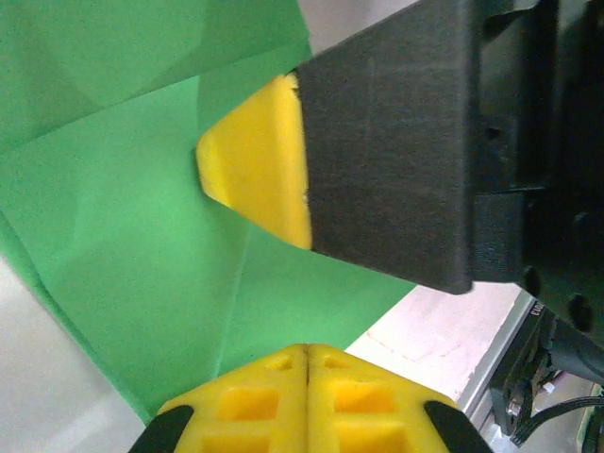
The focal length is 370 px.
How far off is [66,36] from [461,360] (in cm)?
25.6

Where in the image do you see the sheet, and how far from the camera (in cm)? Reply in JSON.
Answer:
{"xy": [124, 237], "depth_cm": 9.0}

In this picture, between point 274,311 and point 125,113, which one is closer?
point 125,113

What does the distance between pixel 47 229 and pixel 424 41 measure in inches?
3.32

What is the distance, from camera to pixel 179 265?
0.331 ft

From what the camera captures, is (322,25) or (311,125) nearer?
(311,125)

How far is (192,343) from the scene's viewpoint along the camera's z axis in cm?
10.7

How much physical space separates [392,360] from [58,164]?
161 millimetres

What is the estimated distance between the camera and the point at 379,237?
74mm

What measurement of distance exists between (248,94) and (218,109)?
0.43 inches

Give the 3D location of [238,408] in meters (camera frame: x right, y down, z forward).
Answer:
(-0.013, 0.036, 0.072)

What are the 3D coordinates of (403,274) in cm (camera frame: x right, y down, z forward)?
(2.1, 1.0, 7.6)

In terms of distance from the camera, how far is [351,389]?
7.1 cm

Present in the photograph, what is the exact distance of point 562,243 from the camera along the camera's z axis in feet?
0.232

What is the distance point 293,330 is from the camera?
13.4 cm

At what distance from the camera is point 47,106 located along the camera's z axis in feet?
0.250

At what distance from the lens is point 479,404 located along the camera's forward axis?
272mm
